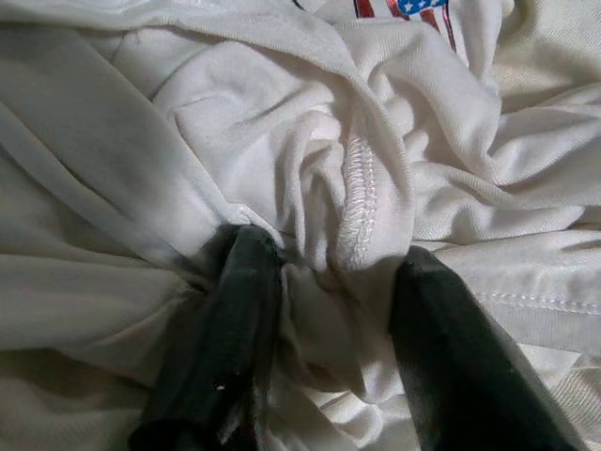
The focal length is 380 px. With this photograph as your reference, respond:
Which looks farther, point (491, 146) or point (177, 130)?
point (491, 146)

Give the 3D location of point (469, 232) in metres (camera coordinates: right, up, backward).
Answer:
(0.046, -0.003, -0.103)

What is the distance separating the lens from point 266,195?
9.6 cm

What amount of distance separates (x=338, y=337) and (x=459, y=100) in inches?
2.76

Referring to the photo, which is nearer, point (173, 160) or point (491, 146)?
point (173, 160)

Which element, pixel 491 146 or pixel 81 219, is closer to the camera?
pixel 81 219

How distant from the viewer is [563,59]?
11.6cm

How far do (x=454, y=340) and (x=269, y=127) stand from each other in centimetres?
6.4

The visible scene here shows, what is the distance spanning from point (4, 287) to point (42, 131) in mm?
33

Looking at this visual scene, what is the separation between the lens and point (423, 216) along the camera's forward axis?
0.334ft

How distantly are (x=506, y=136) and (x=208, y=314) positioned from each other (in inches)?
3.86

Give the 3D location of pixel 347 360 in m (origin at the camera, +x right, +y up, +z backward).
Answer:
(0.011, -0.032, -0.088)

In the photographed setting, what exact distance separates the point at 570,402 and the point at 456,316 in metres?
0.070

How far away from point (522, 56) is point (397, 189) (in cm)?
7.0

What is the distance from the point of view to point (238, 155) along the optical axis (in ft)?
0.305

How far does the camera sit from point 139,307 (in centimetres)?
7.9

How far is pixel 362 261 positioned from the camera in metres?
0.088

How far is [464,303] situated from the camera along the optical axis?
2.70 inches

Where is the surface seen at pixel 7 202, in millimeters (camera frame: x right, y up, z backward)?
(-62, 4, -79)

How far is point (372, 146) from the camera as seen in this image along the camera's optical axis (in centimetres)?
9.4

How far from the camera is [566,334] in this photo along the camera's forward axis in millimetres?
97
